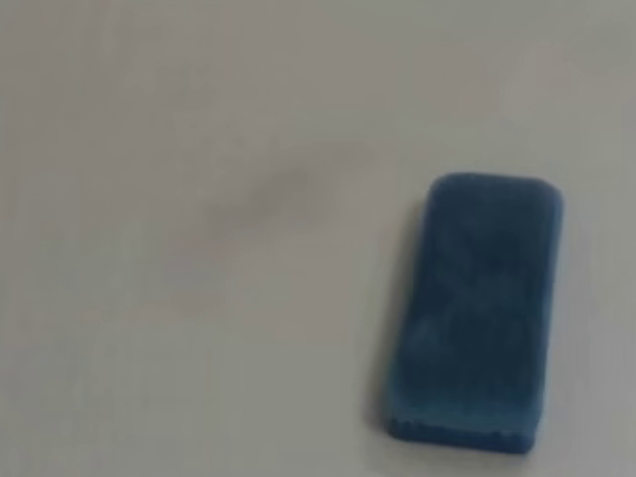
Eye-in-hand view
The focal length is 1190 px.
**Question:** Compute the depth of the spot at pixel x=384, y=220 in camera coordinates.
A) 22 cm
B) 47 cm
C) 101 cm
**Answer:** B)

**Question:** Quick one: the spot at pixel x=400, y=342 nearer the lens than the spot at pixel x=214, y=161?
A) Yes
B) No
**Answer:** A)

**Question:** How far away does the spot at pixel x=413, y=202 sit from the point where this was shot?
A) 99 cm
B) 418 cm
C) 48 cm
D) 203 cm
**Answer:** C)

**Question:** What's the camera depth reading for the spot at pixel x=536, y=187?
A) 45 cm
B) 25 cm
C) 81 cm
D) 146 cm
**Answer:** A)

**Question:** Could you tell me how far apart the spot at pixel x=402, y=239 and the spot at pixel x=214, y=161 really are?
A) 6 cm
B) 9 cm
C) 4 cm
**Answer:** B)

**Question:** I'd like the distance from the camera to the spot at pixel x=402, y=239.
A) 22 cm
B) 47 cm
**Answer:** B)

